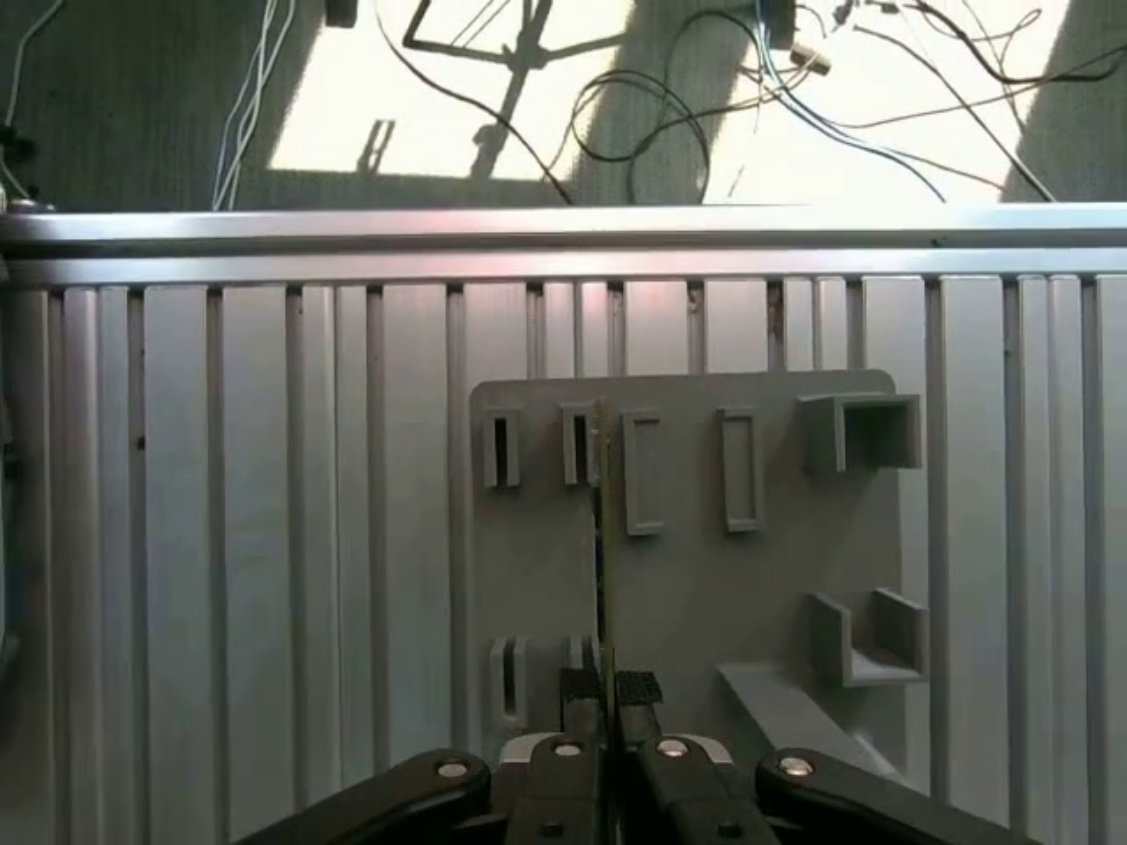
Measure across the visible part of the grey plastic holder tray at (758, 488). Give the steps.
Real size ~ 20.7 cm
Opposite edges: (471, 563), (901, 571)
Size in pixels = sqrt((901 - 471)**2 + (571 - 563)**2) = 430 px
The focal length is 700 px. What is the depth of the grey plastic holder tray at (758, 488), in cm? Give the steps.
Depth = focal length * real size / size in pixels = 700 * 20.7 / 430 = 33.7 cm
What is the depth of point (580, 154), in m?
1.19
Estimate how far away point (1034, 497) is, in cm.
34.3
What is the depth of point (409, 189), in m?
1.19
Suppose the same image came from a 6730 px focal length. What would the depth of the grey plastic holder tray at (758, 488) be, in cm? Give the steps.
Depth = focal length * real size / size in pixels = 6730 * 20.7 / 430 = 324.0 cm
